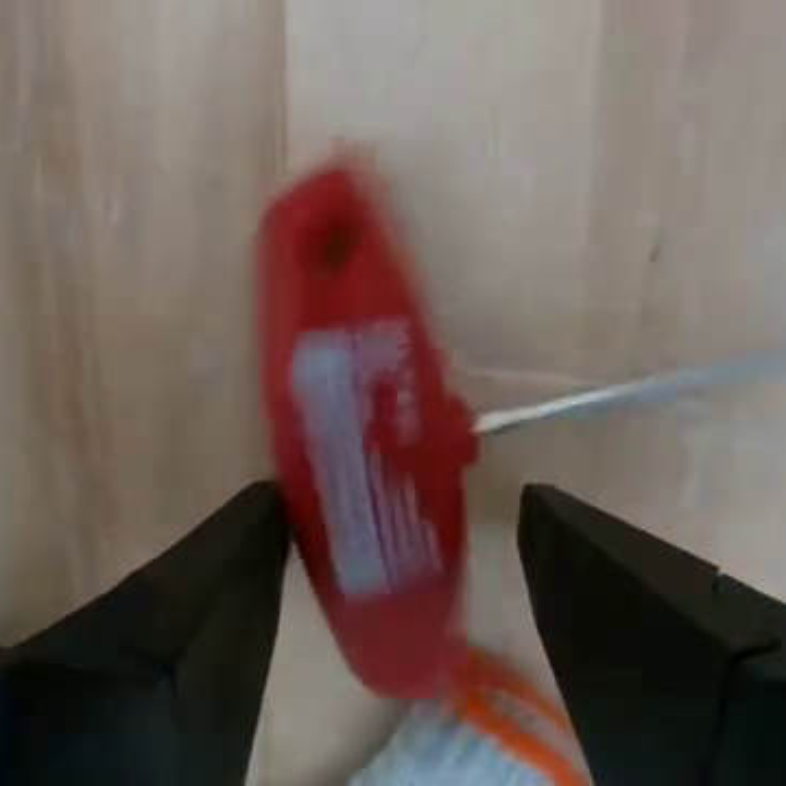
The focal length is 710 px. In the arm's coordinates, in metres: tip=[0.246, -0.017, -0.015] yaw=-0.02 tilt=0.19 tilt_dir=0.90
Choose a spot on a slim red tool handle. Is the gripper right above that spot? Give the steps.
Slim red tool handle: at (367, 422)
Going straight down, the gripper lands at: (405, 515)
Offset right in the image ≈ -0.008 m
Offset up in the image ≈ 0.019 m
Image right, in the arm's axes = (cos(yaw), sin(yaw)) = (cos(-0.02), sin(-0.02)) = (1.000, -0.020)
Image up, in the arm's axes = (-sin(yaw), cos(yaw)) = (0.020, 1.000)
Move = offset right × image right + offset up × image up = -0.008 × (1.000, -0.020) + 0.019 × (0.020, 1.000) = (-0.008, 0.019) m
Target = tip + move = (0.246, -0.017) + (-0.008, 0.019) = (0.238, 0.002) m
Distance to move = √((-0.008)² + 0.019²) = 0.021 m
Lined up (within 0.02 m)? 0.021 ≥ 0.02, so no
